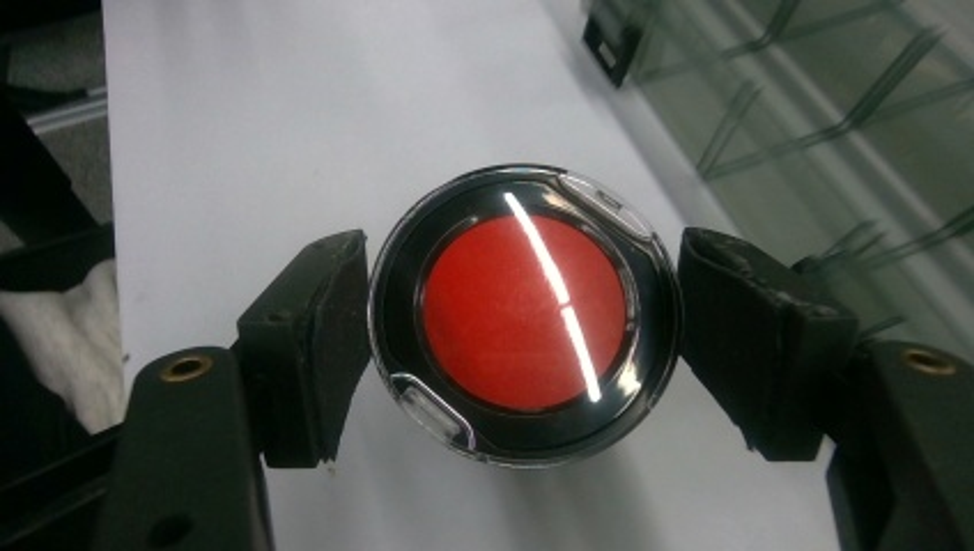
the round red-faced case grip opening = 0.055m
